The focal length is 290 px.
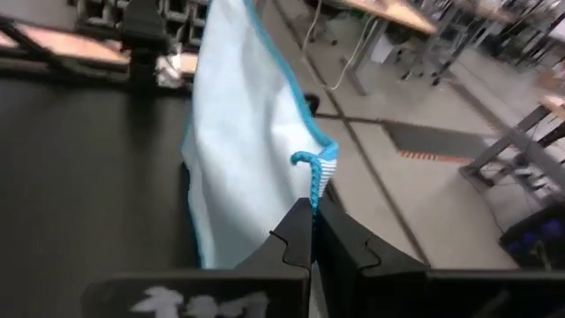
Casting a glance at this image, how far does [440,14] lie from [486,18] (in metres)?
0.708

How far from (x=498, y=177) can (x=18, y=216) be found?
3243 millimetres

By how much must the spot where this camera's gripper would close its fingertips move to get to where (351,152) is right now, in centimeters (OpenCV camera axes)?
(56.5, -8.5, 225.1)

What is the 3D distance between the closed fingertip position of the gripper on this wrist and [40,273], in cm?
41.5

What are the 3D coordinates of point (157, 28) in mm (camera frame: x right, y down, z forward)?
(-241, -255, 549)

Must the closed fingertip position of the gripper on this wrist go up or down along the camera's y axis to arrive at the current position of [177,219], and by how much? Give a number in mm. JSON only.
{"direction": "down", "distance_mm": 78}

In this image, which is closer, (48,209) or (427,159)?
(48,209)

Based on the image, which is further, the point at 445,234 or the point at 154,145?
the point at 445,234

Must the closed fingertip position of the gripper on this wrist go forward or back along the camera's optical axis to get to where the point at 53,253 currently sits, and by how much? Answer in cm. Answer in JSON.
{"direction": "forward", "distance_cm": 26.4}

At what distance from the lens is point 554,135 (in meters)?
2.316

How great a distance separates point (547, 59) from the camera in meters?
4.387

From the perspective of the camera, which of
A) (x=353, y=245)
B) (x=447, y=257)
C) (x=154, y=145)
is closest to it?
(x=353, y=245)

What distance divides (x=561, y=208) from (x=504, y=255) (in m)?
0.498

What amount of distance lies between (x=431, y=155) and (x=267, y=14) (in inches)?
106.57

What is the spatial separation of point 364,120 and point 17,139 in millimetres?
2653

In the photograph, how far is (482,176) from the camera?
8.762 feet

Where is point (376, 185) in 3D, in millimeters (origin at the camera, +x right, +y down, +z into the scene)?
(719, 188, 2175)

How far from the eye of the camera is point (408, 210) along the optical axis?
6.878 feet

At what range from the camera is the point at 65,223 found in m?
0.403

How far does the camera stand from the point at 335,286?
76 mm

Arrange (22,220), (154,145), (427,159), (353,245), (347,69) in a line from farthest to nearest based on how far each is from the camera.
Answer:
(347,69) → (427,159) → (154,145) → (22,220) → (353,245)

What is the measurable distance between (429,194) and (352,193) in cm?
75.5

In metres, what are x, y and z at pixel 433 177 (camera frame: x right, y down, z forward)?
(1.333, 0.154, 2.497)

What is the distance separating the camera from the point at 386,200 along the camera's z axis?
2094mm

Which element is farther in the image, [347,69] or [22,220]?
[347,69]

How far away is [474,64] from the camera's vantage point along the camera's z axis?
4760 mm

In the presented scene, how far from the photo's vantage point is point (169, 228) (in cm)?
45.1
